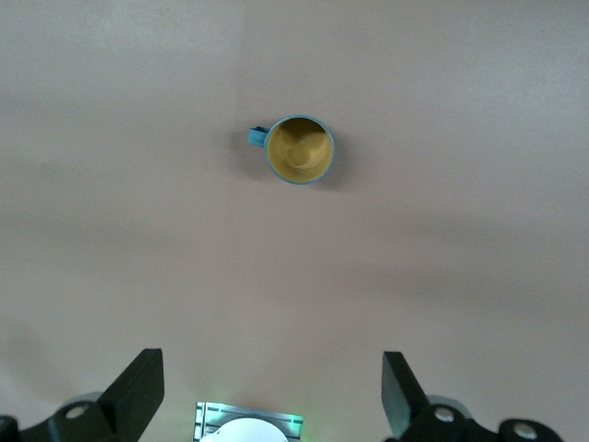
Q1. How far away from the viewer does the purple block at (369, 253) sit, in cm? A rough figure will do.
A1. I can't tell, because I don't see any purple block.

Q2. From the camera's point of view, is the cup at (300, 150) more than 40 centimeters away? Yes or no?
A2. Yes

